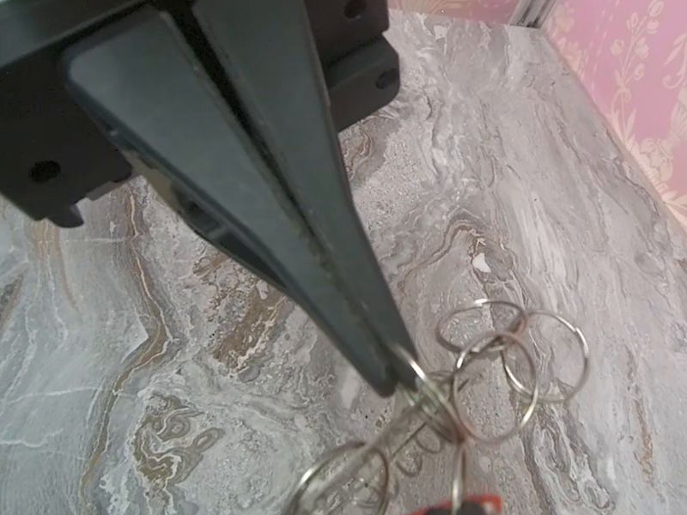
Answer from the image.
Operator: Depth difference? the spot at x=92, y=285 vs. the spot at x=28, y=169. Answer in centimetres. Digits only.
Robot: 29.5
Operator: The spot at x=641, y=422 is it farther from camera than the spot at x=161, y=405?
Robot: Yes.
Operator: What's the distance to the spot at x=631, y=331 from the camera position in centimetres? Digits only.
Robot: 54.6
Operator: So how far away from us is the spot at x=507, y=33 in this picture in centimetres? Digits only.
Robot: 81.3
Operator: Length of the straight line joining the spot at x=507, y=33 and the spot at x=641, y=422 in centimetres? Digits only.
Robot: 55.6
